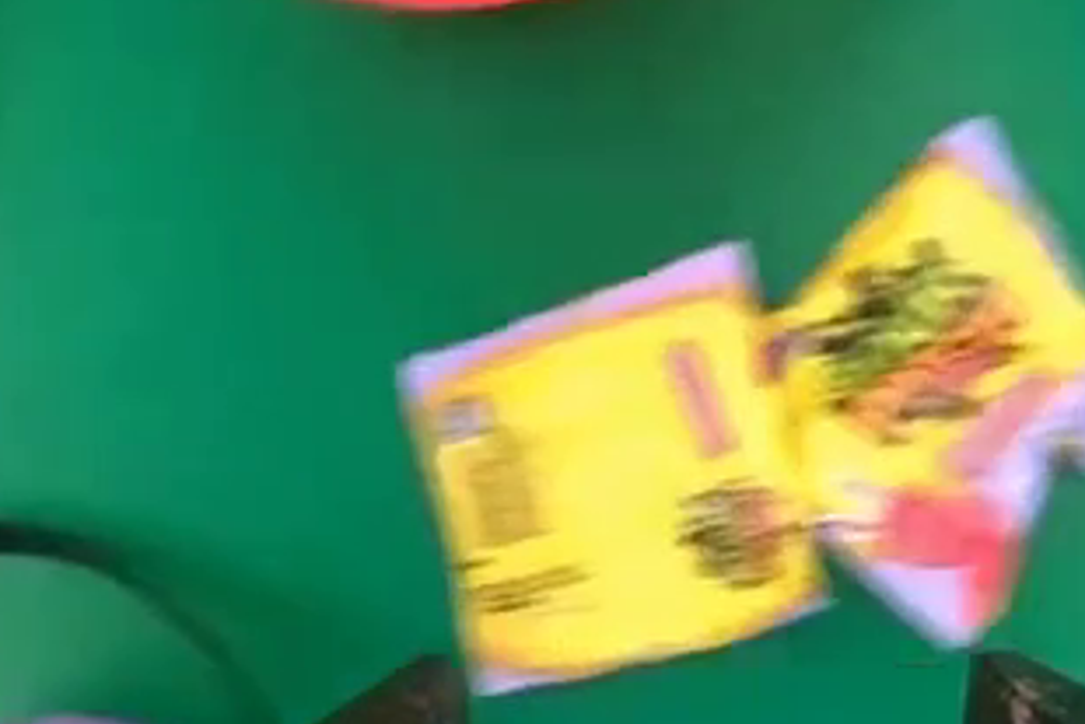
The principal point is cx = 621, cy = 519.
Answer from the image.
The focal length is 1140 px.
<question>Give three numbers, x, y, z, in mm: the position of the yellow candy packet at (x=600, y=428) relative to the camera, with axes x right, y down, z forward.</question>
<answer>-3, -18, 239</answer>
